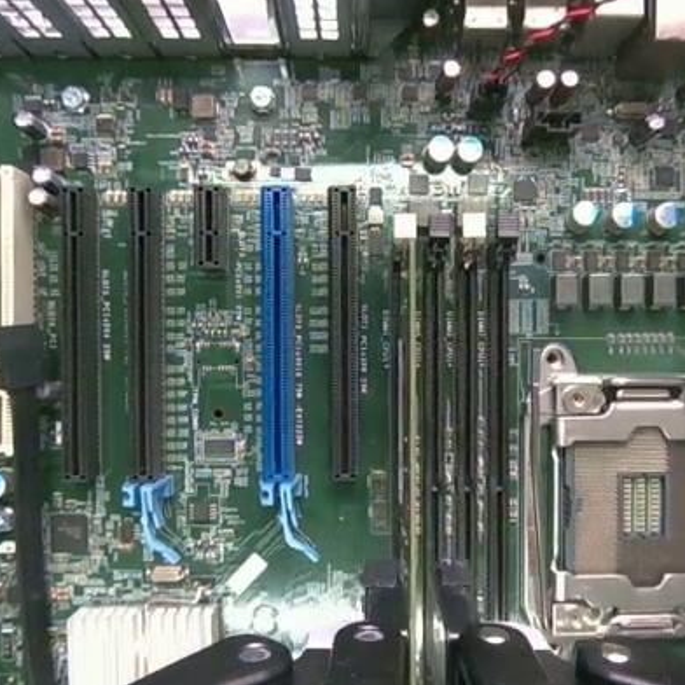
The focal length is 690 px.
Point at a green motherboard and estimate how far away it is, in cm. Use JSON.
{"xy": [224, 367], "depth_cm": 21.7}
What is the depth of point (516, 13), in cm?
20.8
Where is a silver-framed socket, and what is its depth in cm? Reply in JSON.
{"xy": [643, 497], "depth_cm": 22.0}
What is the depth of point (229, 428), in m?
0.22
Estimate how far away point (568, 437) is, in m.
0.21
